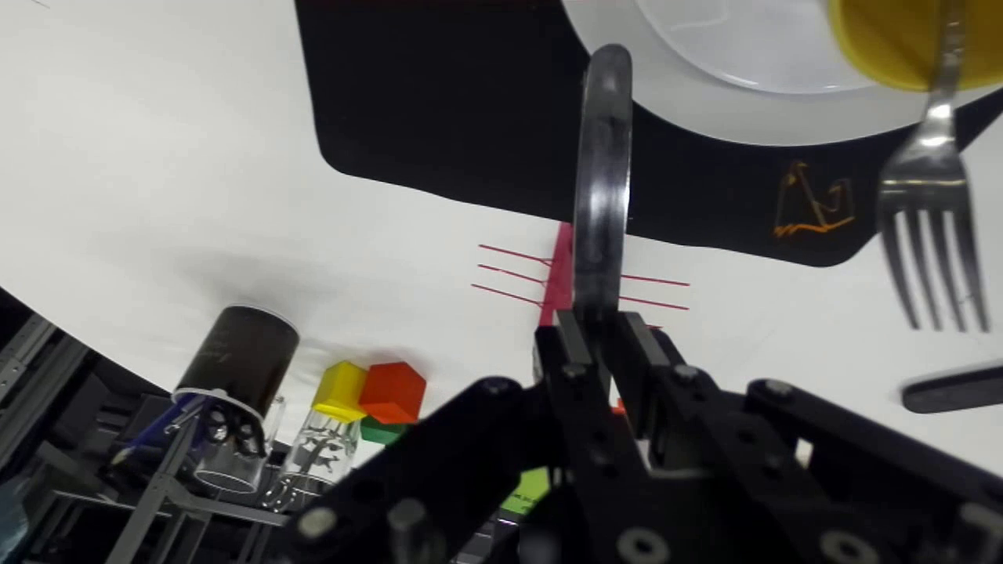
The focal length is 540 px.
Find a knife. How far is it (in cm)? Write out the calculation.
Position in the image: (602, 181)
Edges: (593, 310), (613, 44)
Size in pixels = √((613 − 593)² + (310 − 44)²) = 267 px
True size ≈ 7.9 cm
Depth = focal length × true size / size in pixels = 540 × 7.9 / 267 = 16.0 cm
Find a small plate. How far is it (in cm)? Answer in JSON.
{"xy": [744, 48], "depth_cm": 24.2}
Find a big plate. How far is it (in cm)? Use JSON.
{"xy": [753, 118], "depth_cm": 27.1}
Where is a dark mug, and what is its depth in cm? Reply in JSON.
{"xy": [243, 352], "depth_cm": 52.9}
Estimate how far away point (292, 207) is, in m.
0.42
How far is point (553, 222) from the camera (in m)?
0.39
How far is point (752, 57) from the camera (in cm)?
24.4
